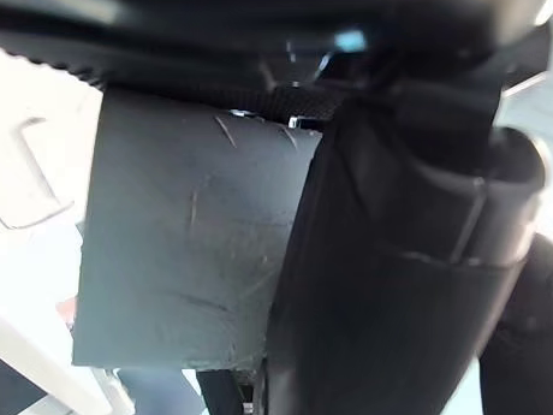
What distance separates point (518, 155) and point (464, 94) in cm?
1.2

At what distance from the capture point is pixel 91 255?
2.73 inches

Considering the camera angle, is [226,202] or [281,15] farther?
[226,202]

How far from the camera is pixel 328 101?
0.207 ft

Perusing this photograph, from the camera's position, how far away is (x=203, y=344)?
7.5cm

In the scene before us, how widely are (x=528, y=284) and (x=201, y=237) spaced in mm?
85

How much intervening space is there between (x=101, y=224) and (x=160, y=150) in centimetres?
1.8

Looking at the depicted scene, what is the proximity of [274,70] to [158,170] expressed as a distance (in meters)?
0.03

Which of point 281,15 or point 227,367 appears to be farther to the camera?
point 227,367

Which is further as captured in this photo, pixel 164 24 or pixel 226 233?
pixel 226 233

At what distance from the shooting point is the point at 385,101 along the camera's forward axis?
5.2 cm

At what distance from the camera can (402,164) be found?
0.05 m

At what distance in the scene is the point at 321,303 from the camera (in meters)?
0.06

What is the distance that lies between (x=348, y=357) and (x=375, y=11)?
51 mm

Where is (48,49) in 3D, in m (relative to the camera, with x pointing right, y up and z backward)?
(-0.034, 0.023, -0.054)

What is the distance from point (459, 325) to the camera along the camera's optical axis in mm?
54

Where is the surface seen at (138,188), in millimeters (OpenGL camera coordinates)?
(-27, 4, -70)

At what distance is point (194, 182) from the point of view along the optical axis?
72 millimetres

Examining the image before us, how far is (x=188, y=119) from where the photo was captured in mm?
72

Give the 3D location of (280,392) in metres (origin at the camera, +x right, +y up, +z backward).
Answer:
(0.001, -0.036, -0.069)
